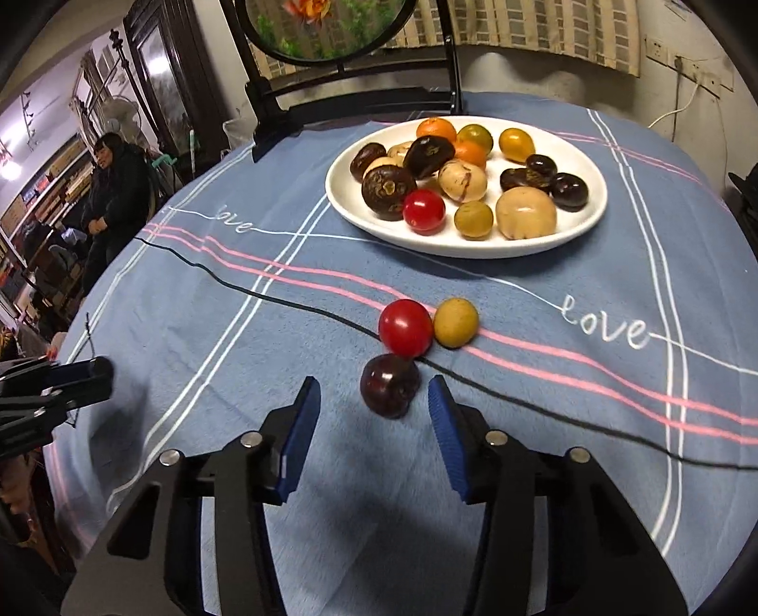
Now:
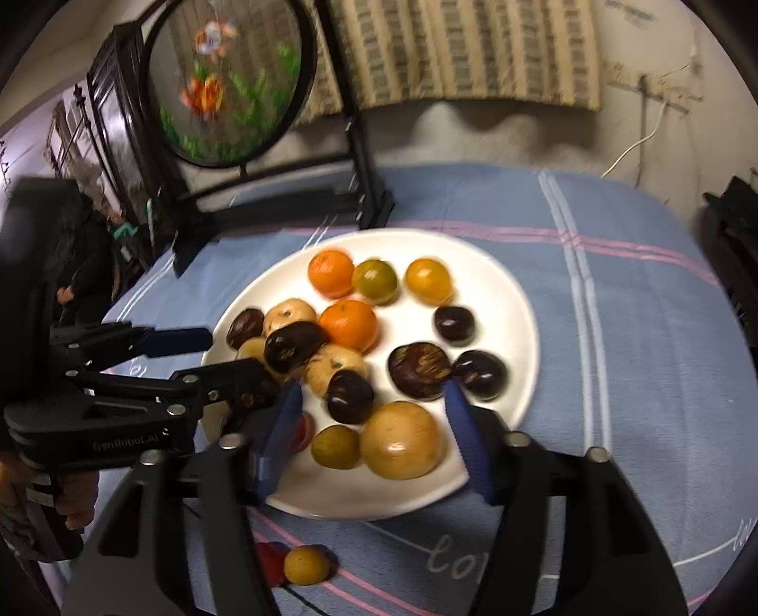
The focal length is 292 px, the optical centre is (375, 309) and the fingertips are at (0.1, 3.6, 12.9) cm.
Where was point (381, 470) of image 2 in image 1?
[511, 229]
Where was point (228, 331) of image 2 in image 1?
[354, 158]
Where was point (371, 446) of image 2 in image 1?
[503, 210]
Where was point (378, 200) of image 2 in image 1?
[462, 102]
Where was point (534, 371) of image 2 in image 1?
[605, 196]
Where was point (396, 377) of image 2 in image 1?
[509, 185]
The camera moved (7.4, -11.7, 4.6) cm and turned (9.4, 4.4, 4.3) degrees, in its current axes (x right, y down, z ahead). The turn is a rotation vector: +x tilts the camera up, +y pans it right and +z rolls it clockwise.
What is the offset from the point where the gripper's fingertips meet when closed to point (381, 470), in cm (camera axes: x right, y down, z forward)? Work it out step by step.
Match in image 1: (511, 229)
Lens distortion: too large to triangulate
Depth by eye ≈ 13.8 cm
Right of the camera ≈ 0.3 cm
Down from the camera ≈ 8.5 cm
Offset = (right, down, depth) - fingertips = (0.3, 8.5, 13.8) - (0.1, 3.6, 12.9) = (0.2, 4.9, 0.9) cm
If I closed now, would that point be between the fingertips? no
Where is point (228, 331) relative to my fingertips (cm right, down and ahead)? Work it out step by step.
Match in image 1: (354, 158)
Lens distortion: too large to triangulate
Depth by eye ≈ 22.6 cm
Right of the camera ≈ -12.5 cm
Down from the camera ≈ 1.9 cm
Offset = (right, down, depth) - fingertips = (-12.5, 1.9, 22.6) - (0.1, 3.6, 12.9) = (-12.6, -1.7, 9.7) cm
If I closed now, would that point be between the fingertips? no
